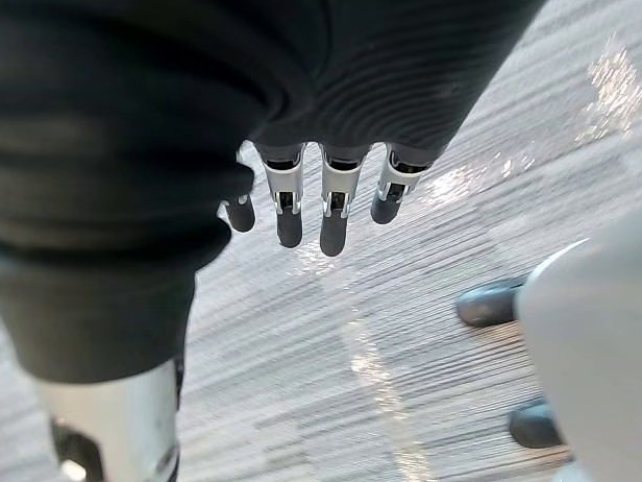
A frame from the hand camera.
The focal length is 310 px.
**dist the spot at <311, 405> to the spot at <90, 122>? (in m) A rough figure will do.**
0.64

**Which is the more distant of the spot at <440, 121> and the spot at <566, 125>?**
spot at <566, 125>

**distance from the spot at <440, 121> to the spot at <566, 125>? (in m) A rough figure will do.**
0.56

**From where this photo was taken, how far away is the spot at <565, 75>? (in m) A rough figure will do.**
0.51

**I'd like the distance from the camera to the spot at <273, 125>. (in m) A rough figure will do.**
0.07

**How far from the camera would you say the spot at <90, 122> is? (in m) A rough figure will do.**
0.04

